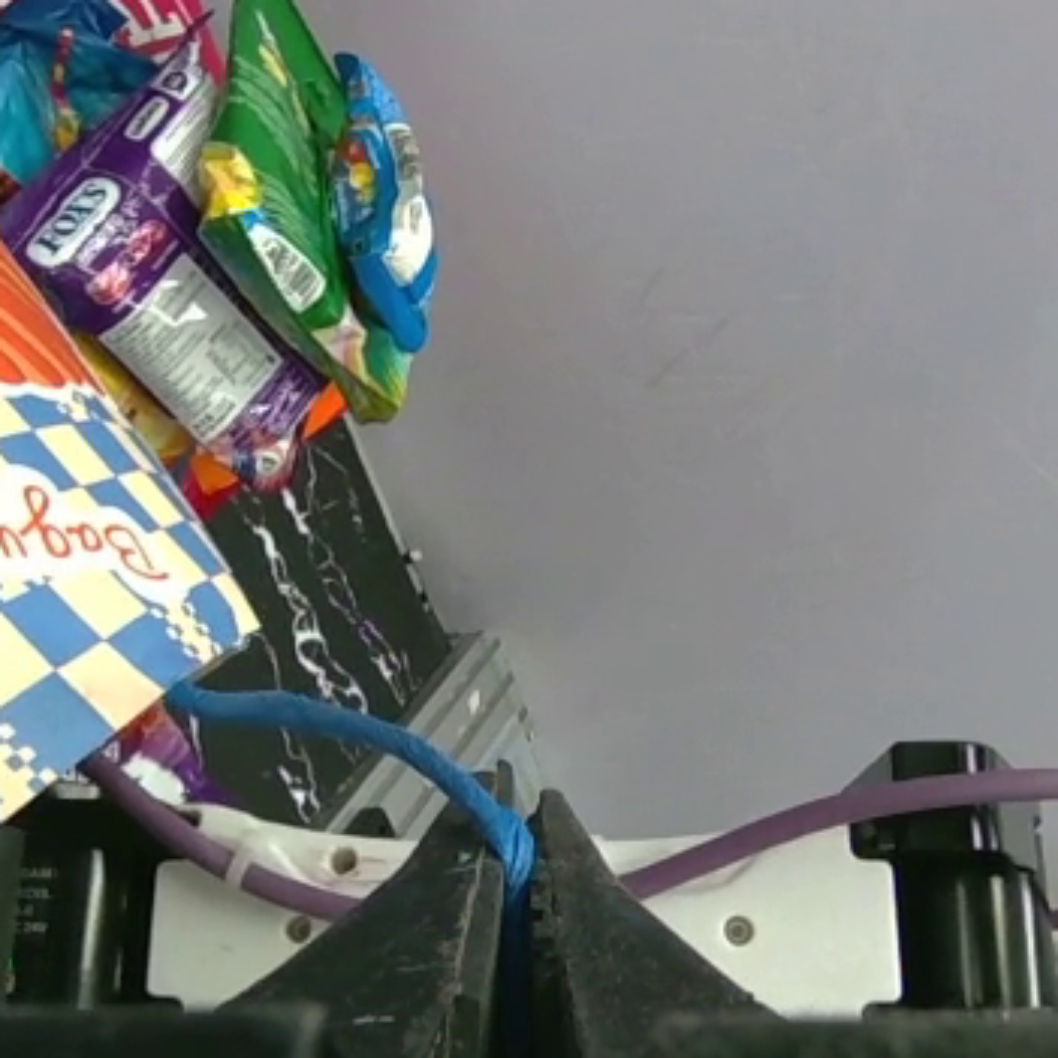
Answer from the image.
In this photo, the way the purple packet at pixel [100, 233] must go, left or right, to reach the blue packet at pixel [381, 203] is right.
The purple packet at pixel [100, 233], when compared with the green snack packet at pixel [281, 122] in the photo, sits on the left.
